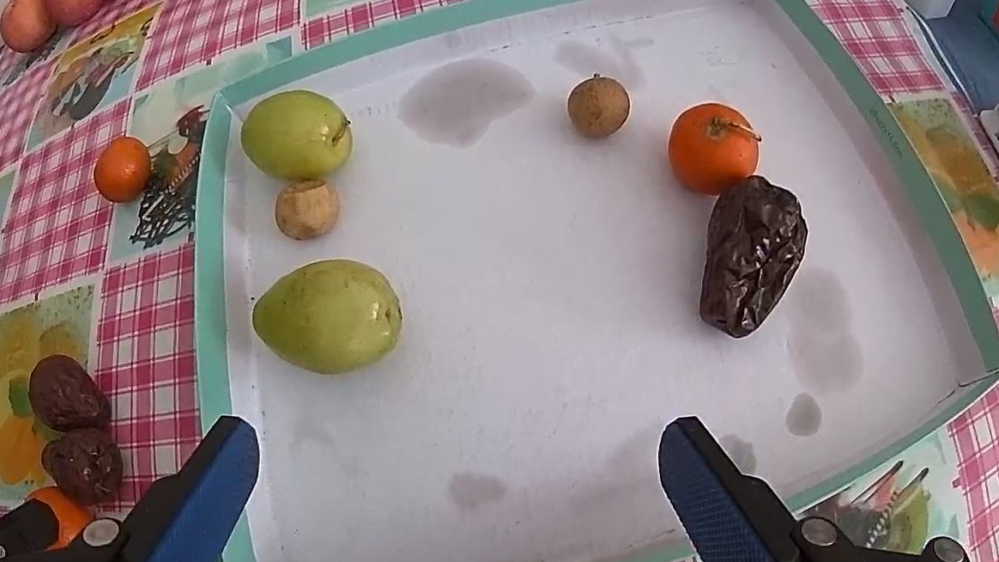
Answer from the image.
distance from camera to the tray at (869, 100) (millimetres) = 172
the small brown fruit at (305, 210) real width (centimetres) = 2.6
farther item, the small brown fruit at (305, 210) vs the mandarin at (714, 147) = small brown fruit
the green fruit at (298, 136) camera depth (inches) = 7.8
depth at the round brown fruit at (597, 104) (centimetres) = 19.2
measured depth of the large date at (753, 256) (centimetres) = 15.4
